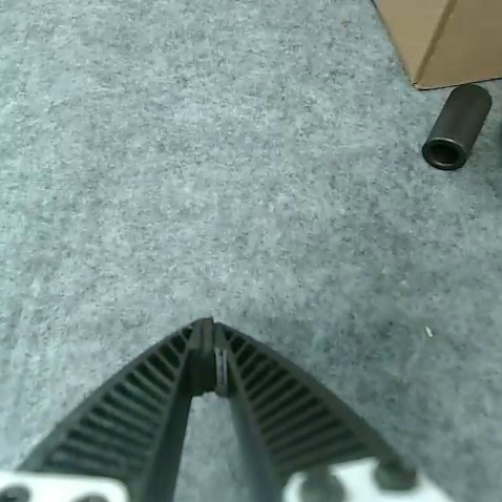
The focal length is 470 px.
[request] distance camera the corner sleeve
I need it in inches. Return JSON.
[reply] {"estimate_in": 8}
